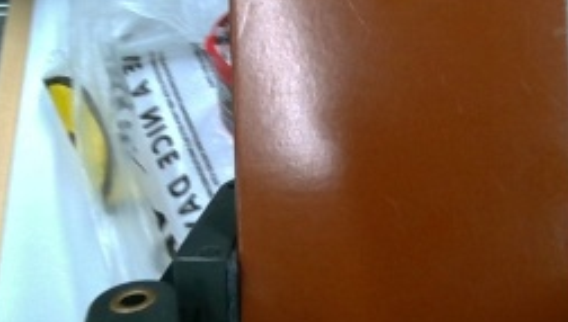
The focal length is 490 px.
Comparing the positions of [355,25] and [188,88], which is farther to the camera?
[188,88]

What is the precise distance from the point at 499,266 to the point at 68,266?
291 mm

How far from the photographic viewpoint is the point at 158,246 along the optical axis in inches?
10.93

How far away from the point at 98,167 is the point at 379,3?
264 millimetres

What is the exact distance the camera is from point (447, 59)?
0.231 ft

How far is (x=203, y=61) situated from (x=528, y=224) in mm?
343

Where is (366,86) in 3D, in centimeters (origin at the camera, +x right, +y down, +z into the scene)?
(1.2, -1.1, 7.2)

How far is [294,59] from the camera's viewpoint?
74mm

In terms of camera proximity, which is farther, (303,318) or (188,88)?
(188,88)

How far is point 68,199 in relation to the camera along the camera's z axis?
331 mm

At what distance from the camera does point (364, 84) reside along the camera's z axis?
7.2cm

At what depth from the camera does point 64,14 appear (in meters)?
0.416

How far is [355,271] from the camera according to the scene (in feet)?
0.233

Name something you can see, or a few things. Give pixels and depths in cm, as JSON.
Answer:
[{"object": "box", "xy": [402, 174], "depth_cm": 7.1}]

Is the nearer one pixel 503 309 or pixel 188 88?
pixel 503 309

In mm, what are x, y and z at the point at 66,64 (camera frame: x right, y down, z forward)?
(-136, -61, 333)

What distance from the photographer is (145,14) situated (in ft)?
1.184

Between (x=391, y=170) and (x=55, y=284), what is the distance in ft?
0.929
